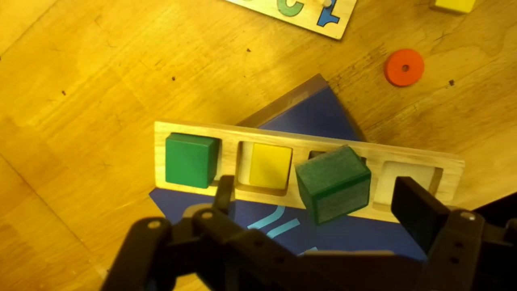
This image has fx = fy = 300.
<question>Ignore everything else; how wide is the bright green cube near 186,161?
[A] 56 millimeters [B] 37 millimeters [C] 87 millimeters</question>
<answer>B</answer>
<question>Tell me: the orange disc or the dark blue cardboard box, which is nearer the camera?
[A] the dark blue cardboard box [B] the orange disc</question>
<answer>A</answer>
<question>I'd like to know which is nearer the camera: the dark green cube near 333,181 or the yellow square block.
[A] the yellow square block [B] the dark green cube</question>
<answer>B</answer>
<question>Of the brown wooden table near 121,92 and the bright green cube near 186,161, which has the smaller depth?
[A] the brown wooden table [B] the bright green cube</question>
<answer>B</answer>
